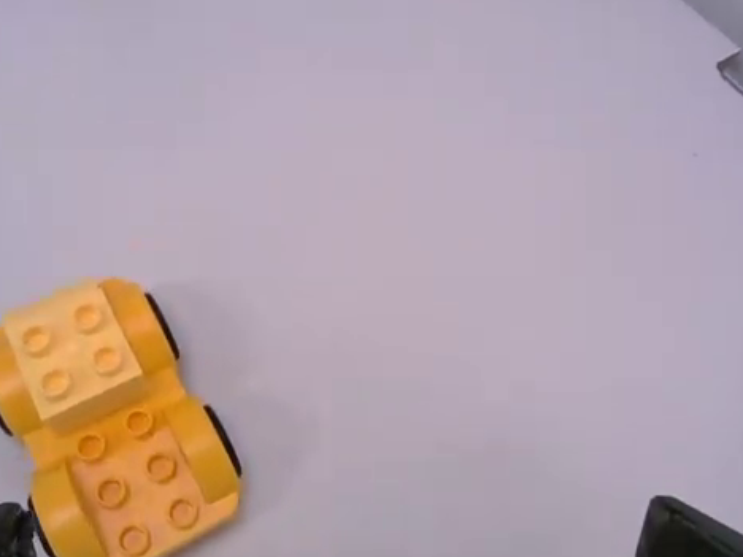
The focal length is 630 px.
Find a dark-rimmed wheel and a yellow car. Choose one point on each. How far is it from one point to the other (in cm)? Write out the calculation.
Dark-rimmed wheel: at (221, 429), depth ~ 19.8 cm
Yellow car: at (135, 476), depth ~ 19.1 cm
Offset in the image plane ~ 2.9 cm
Depth offset = 19.8 - 19.1 = 0.7 cm
Total distance = sqrt(offset in the image plane**2 + depth offset**2) = sqrt(2.9**2 + 0.7**2) = 3.0 cm
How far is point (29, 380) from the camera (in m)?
0.183
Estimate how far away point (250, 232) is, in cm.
26.0
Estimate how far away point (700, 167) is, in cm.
30.9
